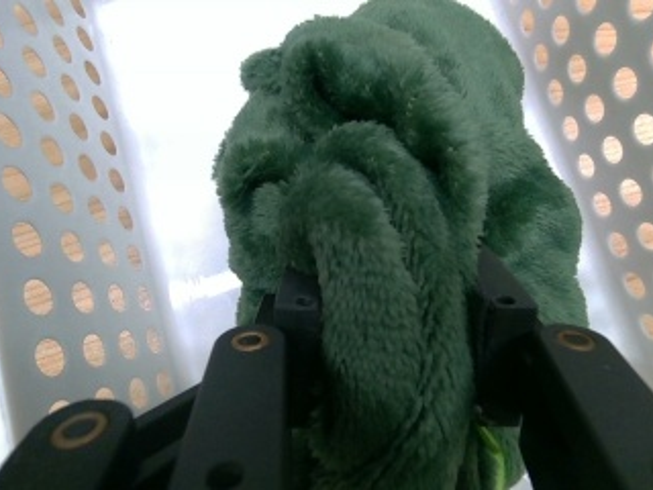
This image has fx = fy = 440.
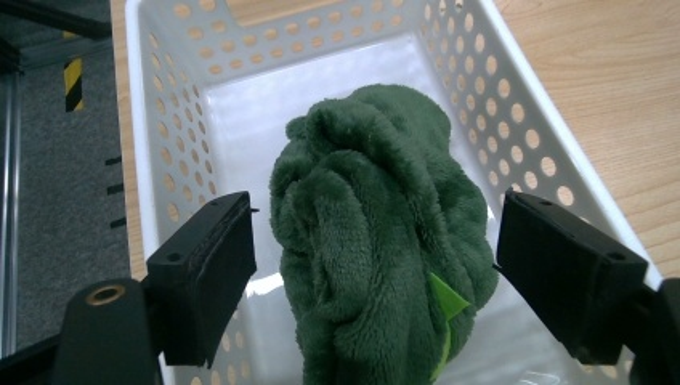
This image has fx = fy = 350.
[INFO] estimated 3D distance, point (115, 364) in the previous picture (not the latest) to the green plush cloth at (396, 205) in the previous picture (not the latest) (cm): 9.2
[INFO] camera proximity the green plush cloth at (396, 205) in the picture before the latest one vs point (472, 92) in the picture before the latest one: green plush cloth at (396, 205) in the picture before the latest one
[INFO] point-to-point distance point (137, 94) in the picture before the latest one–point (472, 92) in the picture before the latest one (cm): 13.1
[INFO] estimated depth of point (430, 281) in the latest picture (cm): 12.3
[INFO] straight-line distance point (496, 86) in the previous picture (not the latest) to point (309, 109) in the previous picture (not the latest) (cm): 5.9
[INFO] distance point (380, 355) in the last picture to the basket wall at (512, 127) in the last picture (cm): 12.3
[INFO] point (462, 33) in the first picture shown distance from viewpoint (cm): 12.0
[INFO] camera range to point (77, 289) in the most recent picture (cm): 81.8
